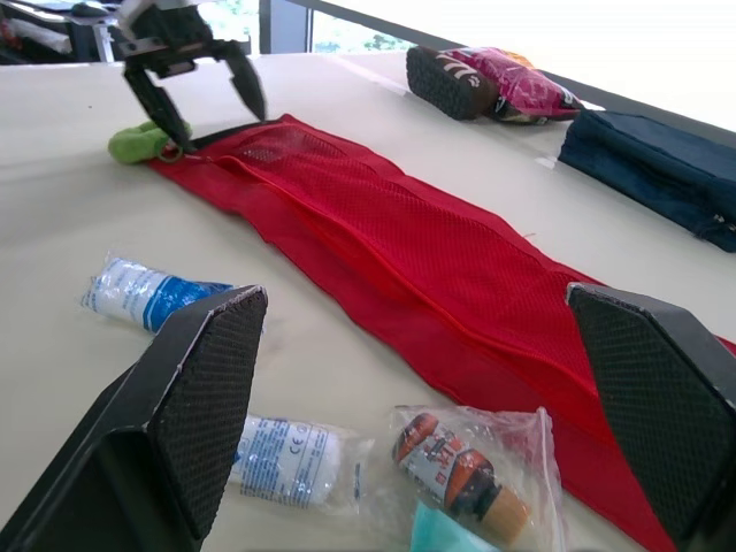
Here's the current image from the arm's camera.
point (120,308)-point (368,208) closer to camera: point (120,308)
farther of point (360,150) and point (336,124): point (336,124)
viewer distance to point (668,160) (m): 0.425
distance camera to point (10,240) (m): 0.301
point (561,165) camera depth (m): 0.512
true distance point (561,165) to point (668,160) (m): 0.111
